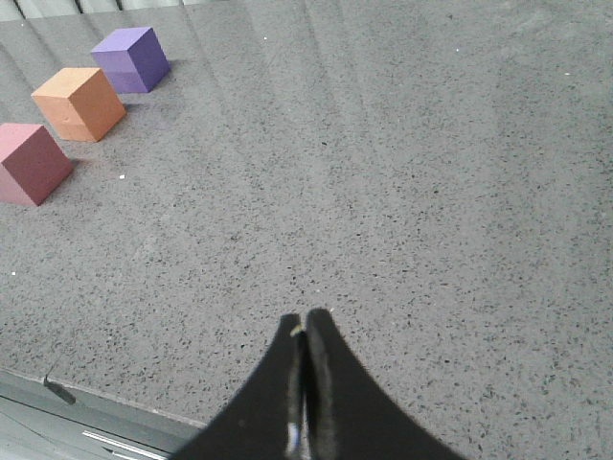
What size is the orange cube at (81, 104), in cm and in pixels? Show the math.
Physical size ≈ 8.8 cm
Edges: (58, 72), (104, 135)
Size in the image = sqrt((104 - 58)^2 + (135 - 72)^2) = 78 px
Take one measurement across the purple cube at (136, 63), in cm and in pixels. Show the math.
Physical size ≈ 8.7 cm
Edges: (114, 30), (152, 88)
Size in the image = sqrt((152 - 114)^2 + (88 - 30)^2) = 69 px
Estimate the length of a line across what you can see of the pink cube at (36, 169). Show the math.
Physical size ≈ 8.0 cm
Edges: (36, 125), (36, 204)
Size in the image = 204 - 125 = 79 px
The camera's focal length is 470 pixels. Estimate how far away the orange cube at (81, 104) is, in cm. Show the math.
Depth = focal length * physical size / size in the image = 470 * 8.8 / 78 = 53.0 cm
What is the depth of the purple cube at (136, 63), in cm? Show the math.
Depth = focal length * physical size / size in the image = 470 * 8.7 / 69 = 59.3 cm
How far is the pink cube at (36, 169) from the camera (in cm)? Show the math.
Depth = focal length * physical size / size in the image = 470 * 8.0 / 79 = 47.6 cm
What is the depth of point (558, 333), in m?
0.279
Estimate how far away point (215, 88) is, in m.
0.580
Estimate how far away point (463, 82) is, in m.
0.474
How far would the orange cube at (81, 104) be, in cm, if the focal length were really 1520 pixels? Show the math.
Depth = focal length * physical size / size in the image = 1520 * 8.8 / 78 = 171.5 cm
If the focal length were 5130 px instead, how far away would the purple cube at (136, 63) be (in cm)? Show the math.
Depth = focal length * physical size / size in the image = 5130 * 8.7 / 69 = 646.8 cm
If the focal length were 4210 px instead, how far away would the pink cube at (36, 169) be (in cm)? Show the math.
Depth = focal length * physical size / size in the image = 4210 * 8.0 / 79 = 426.3 cm
